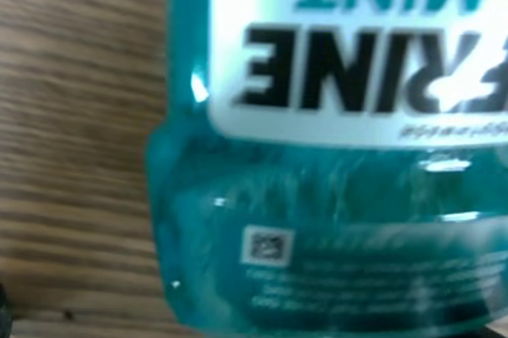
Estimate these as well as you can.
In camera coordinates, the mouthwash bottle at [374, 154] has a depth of 0.06 metres.
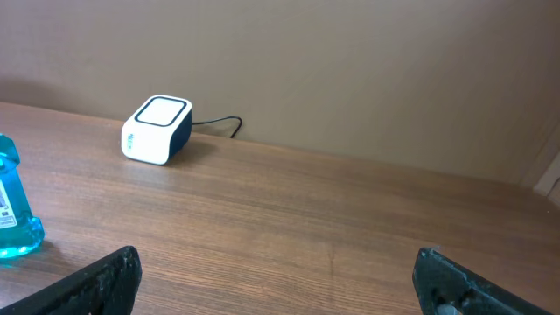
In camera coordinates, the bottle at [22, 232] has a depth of 0.28 metres.
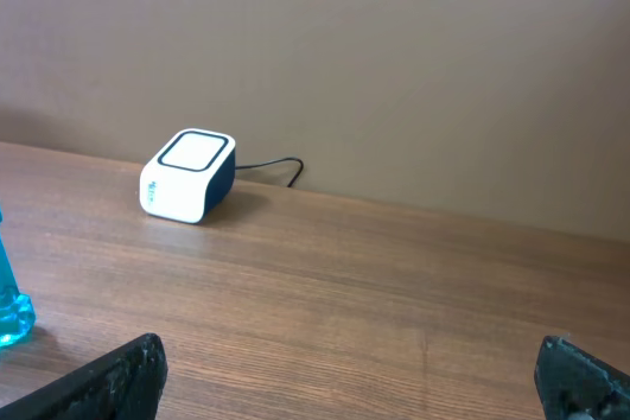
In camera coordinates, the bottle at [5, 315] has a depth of 0.29 metres.
